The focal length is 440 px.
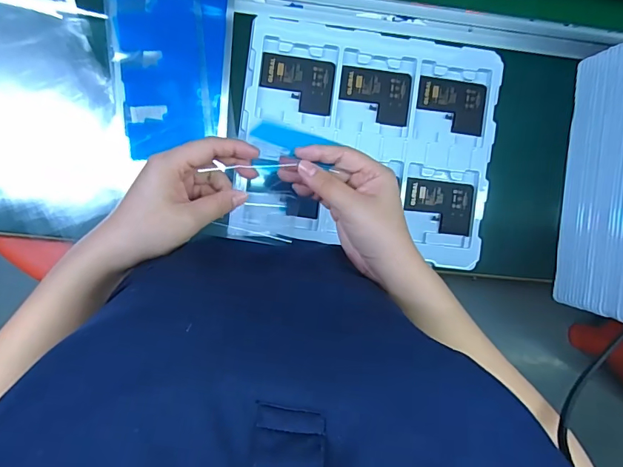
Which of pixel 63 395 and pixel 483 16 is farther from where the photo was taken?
pixel 483 16

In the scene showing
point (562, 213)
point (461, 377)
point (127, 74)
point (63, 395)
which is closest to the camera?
point (63, 395)

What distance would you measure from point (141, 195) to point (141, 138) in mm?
195

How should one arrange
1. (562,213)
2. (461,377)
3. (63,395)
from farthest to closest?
(562,213), (461,377), (63,395)

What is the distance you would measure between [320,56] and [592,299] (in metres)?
0.436

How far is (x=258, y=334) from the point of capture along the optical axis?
0.688ft

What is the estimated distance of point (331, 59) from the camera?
53.4 centimetres

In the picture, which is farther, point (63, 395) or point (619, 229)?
point (619, 229)

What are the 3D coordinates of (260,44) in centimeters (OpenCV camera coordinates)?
(-6.2, -22.9, 51.3)

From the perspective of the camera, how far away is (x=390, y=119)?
1.815 feet

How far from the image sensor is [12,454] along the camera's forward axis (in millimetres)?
154

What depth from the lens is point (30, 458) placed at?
0.152m

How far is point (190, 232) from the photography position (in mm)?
328

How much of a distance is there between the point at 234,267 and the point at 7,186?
38.0 cm

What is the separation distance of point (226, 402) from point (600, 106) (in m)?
0.579

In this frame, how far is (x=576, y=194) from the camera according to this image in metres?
0.577

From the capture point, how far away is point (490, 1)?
0.619 metres

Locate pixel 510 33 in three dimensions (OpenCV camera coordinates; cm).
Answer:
(26.0, -26.3, 57.9)

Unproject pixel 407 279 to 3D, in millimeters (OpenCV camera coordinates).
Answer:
(76, 37, 359)

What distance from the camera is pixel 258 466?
161 millimetres

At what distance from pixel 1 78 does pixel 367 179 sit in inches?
17.46

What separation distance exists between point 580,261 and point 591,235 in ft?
0.116

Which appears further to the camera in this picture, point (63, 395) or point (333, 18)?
point (333, 18)
